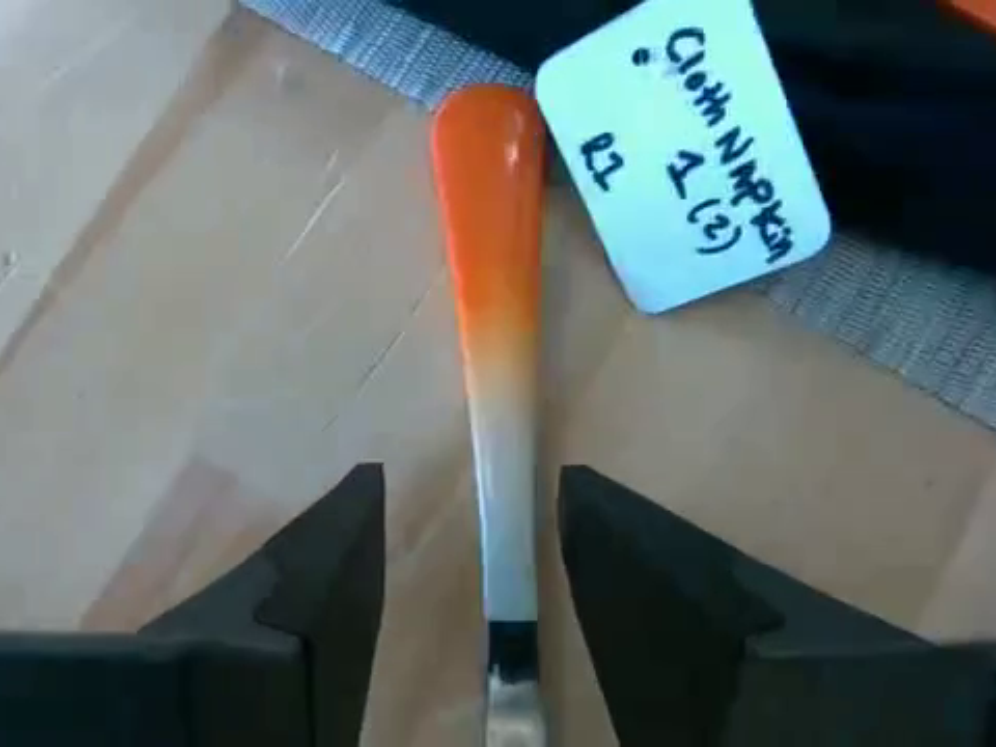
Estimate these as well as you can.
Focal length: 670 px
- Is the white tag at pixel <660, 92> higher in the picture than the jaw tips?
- Yes.
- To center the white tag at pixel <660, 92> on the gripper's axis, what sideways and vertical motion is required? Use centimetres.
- Right: 3.2 centimetres, then up: 6.2 centimetres.
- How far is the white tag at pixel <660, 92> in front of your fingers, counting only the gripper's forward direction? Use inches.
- 1.0 inches.
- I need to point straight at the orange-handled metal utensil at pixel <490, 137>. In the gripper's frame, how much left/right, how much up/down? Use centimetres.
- Right: 0.5 centimetres, then up: 5.5 centimetres.
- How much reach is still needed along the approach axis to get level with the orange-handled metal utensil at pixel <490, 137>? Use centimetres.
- 3.6 centimetres.
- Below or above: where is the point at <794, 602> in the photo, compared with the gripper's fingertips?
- Below.
